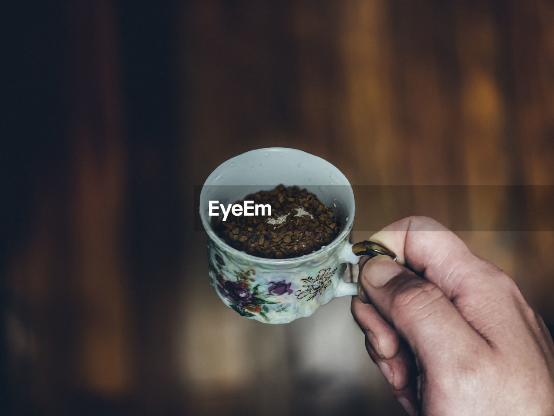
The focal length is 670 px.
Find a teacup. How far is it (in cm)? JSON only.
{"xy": [281, 275], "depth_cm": 27.6}
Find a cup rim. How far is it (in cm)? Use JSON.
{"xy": [276, 260], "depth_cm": 26.6}
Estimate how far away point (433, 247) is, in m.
0.313
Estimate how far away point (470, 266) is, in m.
0.303
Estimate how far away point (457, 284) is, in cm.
30.4
